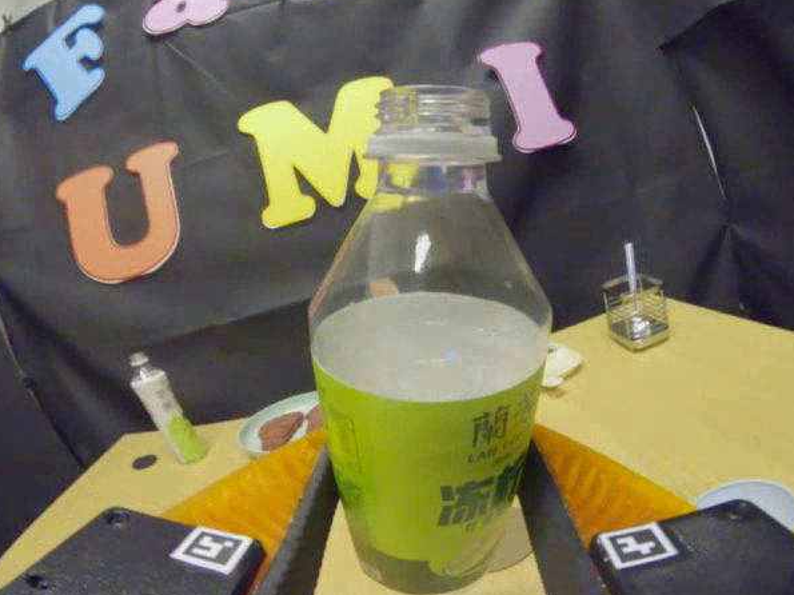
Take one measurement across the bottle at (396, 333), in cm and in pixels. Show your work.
Actual span: about 5.8 cm
Edge pixels: (310, 319), (544, 358)
Apparent span = sqrt((544 - 310)^2 + (358 - 319)^2) = 237 px
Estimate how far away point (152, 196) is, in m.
0.717
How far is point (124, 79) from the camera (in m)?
0.690
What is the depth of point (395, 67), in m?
0.810
